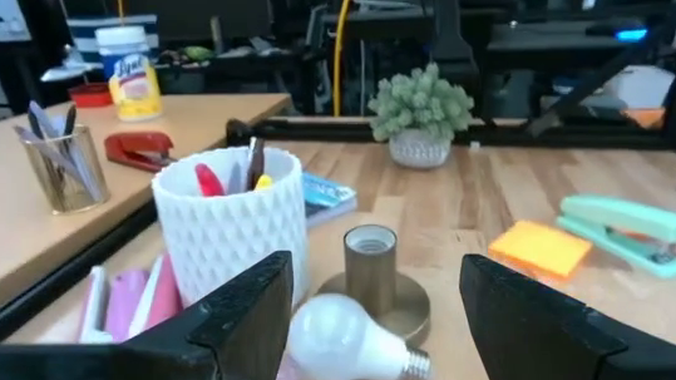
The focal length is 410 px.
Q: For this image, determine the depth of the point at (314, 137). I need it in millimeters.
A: 788
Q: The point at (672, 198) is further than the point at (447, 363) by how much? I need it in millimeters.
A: 209
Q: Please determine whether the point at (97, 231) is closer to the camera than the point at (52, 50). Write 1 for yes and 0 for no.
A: 1
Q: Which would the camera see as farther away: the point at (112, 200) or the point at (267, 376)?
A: point at (112, 200)
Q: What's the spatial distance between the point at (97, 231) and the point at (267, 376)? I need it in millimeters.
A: 527
